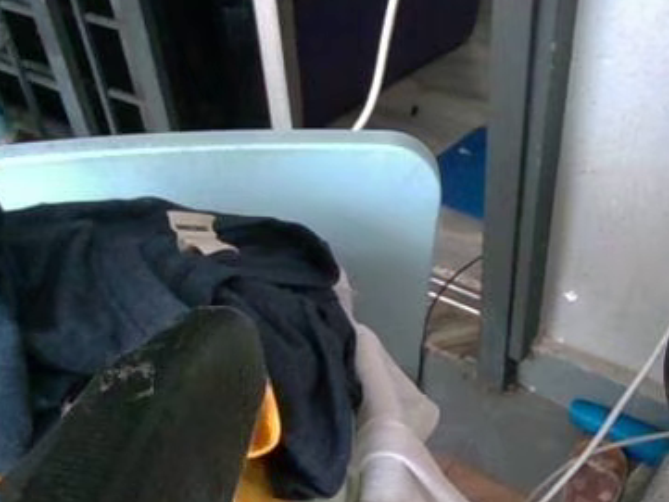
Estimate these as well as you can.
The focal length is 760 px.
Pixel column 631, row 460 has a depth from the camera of 0.880 metres.
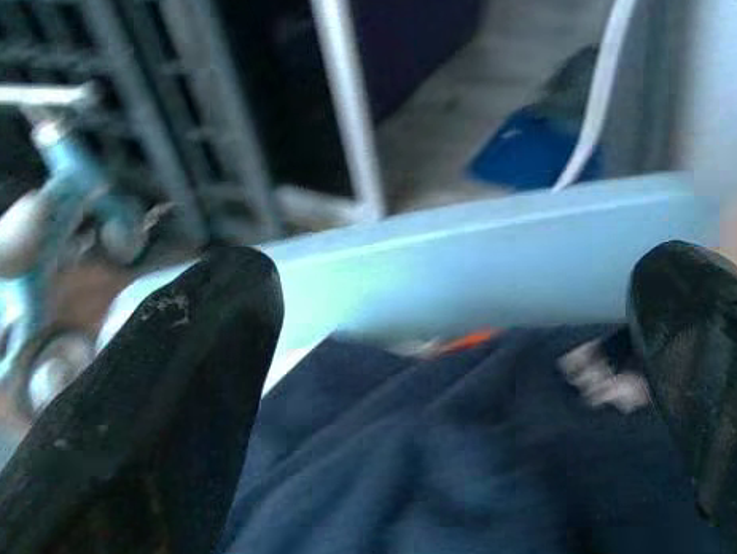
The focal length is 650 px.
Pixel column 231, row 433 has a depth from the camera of 0.084 metres.
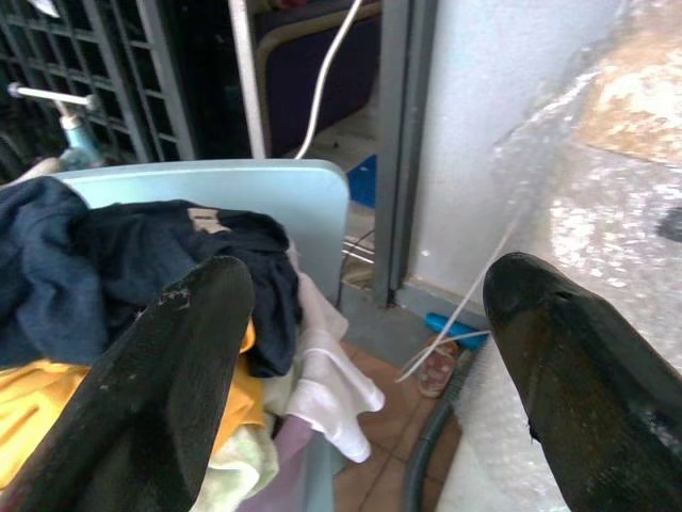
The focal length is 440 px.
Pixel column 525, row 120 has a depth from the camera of 0.246 metres.
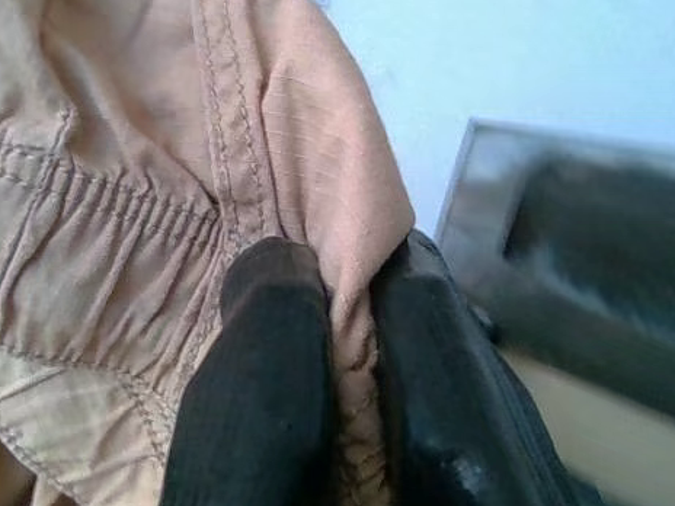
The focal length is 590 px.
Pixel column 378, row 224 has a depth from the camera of 0.079 metres.
